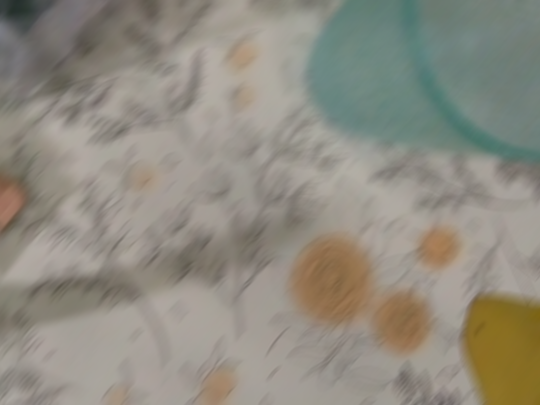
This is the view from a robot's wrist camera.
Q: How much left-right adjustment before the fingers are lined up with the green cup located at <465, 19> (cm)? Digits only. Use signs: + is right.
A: +9.0
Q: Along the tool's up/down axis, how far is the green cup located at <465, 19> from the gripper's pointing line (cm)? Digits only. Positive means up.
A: +3.8
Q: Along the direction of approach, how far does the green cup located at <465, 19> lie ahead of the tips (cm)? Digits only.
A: 10.8
